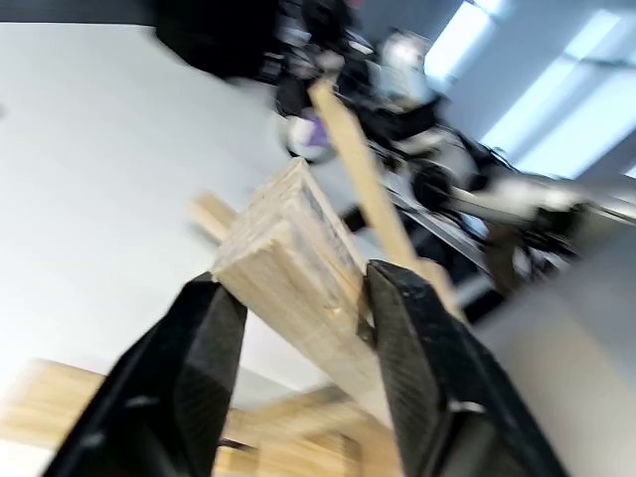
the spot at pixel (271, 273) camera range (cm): 7
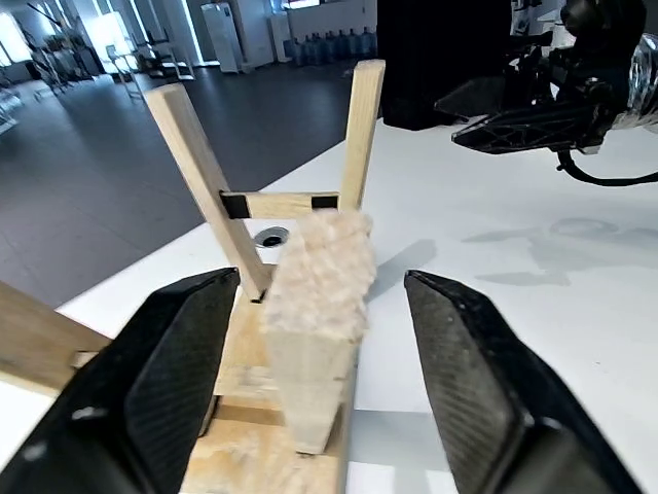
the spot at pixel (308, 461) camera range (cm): 22
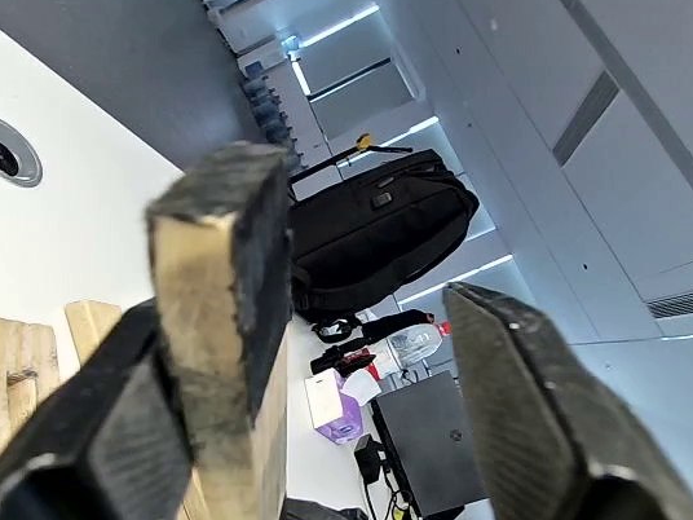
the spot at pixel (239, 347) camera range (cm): 6
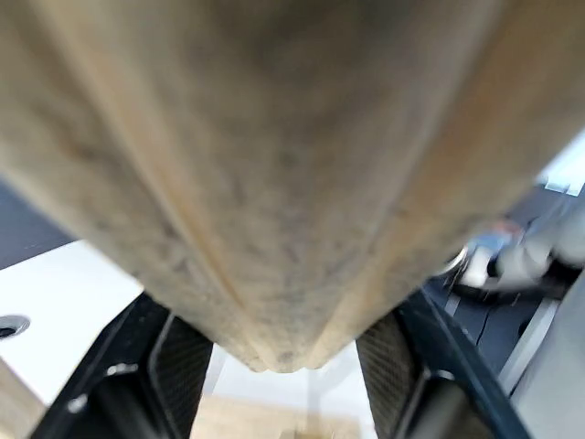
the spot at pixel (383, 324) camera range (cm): 7
